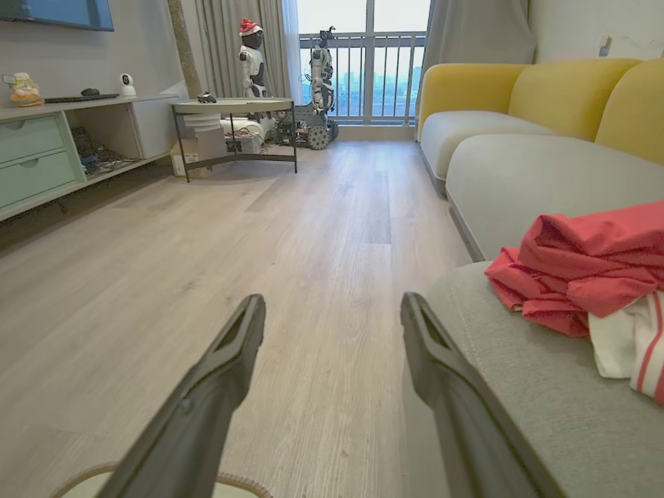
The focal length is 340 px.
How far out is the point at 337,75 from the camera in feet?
11.939

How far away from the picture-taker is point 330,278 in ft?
3.722

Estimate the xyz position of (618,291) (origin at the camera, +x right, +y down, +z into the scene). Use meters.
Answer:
(0.235, 0.035, 0.279)

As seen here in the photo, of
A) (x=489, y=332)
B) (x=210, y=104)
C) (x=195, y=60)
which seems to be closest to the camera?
(x=489, y=332)

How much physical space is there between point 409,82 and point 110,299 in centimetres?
347.0

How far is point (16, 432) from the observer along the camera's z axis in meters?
0.648

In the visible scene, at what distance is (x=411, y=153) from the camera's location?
2.883 m

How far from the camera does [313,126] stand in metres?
3.134

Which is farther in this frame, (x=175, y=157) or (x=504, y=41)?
(x=504, y=41)

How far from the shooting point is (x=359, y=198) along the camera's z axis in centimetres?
186.8

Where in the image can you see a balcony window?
(366, 61)

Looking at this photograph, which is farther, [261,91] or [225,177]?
[261,91]

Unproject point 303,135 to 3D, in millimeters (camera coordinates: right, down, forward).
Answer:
(-264, -1062, 3237)

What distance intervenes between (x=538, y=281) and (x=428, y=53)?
3.499m

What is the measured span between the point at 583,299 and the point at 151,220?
173.8cm

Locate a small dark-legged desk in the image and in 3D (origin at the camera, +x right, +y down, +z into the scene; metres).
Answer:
(234, 107), at (-0.597, -0.862, 2.090)

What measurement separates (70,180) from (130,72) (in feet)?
4.164

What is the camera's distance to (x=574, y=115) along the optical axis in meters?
1.591

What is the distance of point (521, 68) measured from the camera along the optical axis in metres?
2.422
